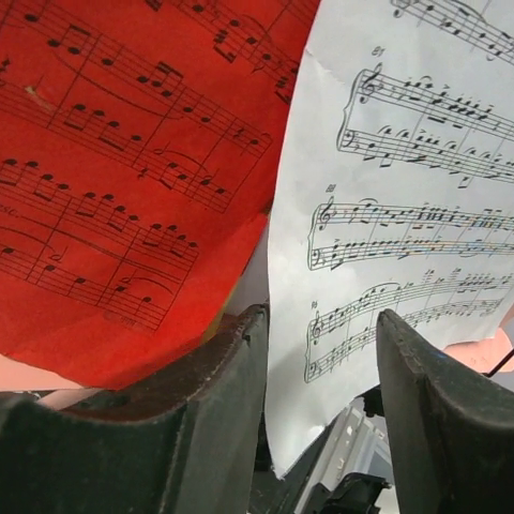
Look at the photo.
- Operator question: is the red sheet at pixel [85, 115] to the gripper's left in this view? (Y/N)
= Y
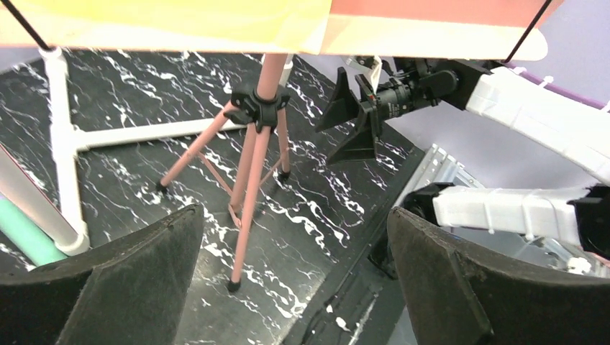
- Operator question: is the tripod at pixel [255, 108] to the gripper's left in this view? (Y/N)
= Y
